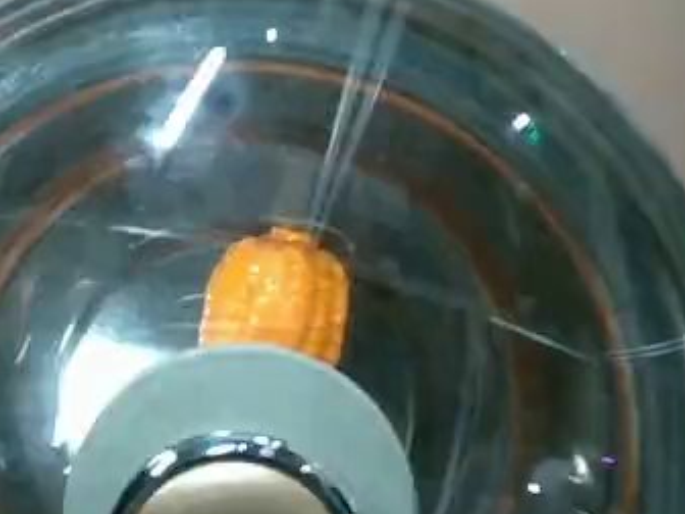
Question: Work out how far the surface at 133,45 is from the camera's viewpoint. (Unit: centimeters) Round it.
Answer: Roughly 19 cm

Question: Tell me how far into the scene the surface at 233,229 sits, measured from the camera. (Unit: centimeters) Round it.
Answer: Roughly 20 cm

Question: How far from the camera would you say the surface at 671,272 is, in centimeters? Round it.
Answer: Roughly 19 cm

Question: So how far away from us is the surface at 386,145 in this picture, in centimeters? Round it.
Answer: Roughly 20 cm

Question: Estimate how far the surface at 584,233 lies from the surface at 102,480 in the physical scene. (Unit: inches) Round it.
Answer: Roughly 5 in

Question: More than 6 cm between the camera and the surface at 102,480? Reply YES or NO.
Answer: YES

